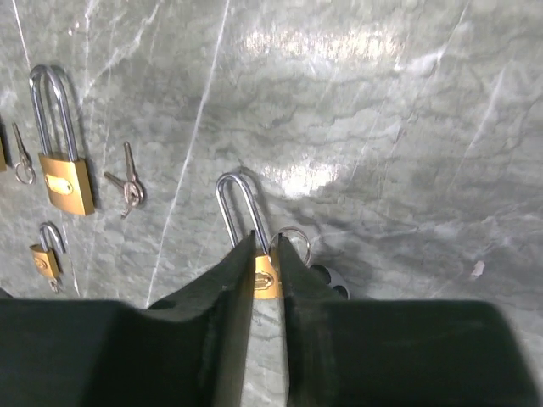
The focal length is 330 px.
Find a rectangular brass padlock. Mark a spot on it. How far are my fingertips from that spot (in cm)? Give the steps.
Where the fingertips would meet: at (265, 243), depth ≈ 14.9 cm
Rectangular brass padlock: at (66, 177), depth ≈ 26.1 cm
Forward = object depth - fingertip depth = 26.1 - 14.9 = 11.2 cm
Right of the fingertips ≈ -16.1 cm
Down from the fingertips ≈ -3.7 cm
Total distance = √(forward² + right² + down²) = √(11.2² + (-16.1)² + (-3.7)²) = 20.0 cm
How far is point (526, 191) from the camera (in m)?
0.117
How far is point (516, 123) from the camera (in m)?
0.113
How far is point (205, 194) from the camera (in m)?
0.204
